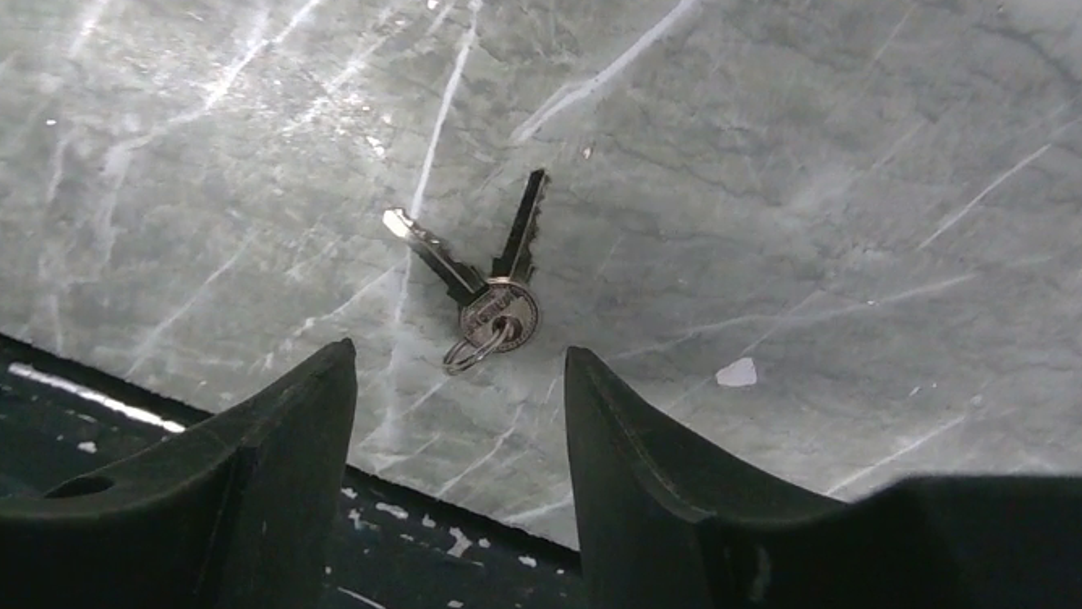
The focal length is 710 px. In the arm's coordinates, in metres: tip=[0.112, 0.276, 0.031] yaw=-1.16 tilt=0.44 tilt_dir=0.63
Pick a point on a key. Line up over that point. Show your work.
Key: pixel (459, 274)
Where the gripper would land: (469, 309)
Error right in the picture ≈ -0.002 m
Error up in the picture ≈ 0.010 m
Picture right, in the arm's axes = (cos(yaw), sin(yaw)) = (cos(-1.16), sin(-1.16)) = (0.399, -0.917)
Picture up, in the arm's axes = (-sin(yaw), cos(yaw)) = (0.917, 0.399)
Move = error right × picture right + error up × picture up = -0.002 × (0.399, -0.917) + 0.010 × (0.917, 0.399) = (0.008, 0.006) m
Target = tip + move = (0.112, 0.276) + (0.008, 0.006) = (0.120, 0.282) m
Distance to move = √(0.008² + 0.006²) = 0.010 m
Lined up to begin with (within 0.02 m)? 0.010 < 0.02, so yes
